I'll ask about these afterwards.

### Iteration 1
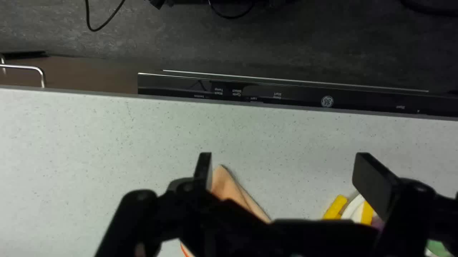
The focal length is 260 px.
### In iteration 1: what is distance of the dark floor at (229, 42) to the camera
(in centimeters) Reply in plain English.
The range from the camera to the dark floor at (229, 42) is 117.5 cm.


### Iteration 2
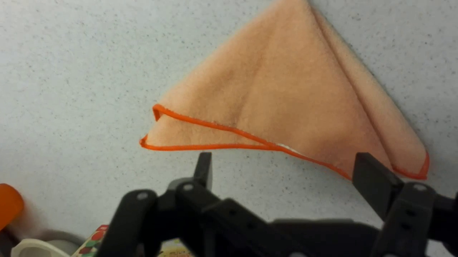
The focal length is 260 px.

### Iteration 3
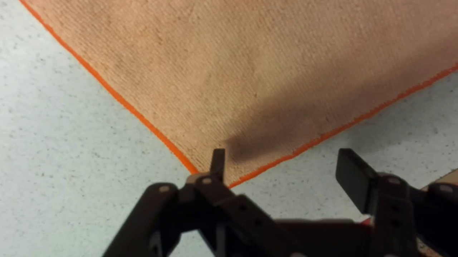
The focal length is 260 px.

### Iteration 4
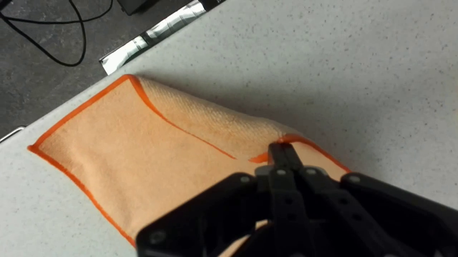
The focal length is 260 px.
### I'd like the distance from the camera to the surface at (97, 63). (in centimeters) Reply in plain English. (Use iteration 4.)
The camera sees the surface at (97, 63) at a depth of 113.2 cm.

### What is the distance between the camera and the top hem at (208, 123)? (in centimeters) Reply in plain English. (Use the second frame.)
The camera sees the top hem at (208, 123) at a depth of 24.1 cm.

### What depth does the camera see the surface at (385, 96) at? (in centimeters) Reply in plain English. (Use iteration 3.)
The distance from the camera to the surface at (385, 96) is 15.9 cm.

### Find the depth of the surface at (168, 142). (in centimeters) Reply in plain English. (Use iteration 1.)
The range from the camera to the surface at (168, 142) is 39.7 cm.

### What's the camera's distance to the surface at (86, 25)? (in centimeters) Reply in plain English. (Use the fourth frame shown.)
In camera coordinates, the surface at (86, 25) has a depth of 108.0 cm.

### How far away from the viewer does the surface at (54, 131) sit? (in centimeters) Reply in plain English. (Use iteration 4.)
Along the camera's viewing axis, the surface at (54, 131) is 27.5 cm out.

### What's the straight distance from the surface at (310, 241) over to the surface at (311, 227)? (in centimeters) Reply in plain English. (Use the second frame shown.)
The direct distance between the surface at (310, 241) and the surface at (311, 227) works out to 0.7 cm.

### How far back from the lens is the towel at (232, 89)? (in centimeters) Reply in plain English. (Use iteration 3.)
The depth of the towel at (232, 89) is 15.9 cm.

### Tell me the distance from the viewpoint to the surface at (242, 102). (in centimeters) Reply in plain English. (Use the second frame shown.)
The camera's distance to the surface at (242, 102) comes out to 23.4 cm.

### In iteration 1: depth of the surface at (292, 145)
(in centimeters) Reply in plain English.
The depth at the surface at (292, 145) is 40.1 cm.

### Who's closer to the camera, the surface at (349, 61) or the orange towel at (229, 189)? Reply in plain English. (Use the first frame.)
Between the surface at (349, 61) and the orange towel at (229, 189), the lens is nearest to the orange towel at (229, 189).

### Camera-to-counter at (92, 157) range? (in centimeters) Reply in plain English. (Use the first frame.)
Along the camera's viewing axis, the counter at (92, 157) is 40.2 cm out.

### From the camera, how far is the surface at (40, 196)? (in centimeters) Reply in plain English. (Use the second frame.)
The surface at (40, 196) is at a depth of 38.4 cm.

